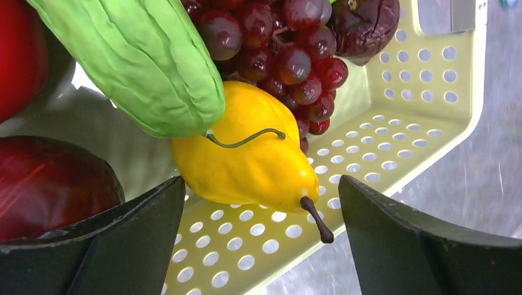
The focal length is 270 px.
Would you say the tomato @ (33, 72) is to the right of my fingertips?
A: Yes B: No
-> B
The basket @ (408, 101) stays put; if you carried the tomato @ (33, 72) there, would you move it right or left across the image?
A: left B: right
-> B
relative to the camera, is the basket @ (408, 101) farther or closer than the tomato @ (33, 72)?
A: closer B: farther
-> B
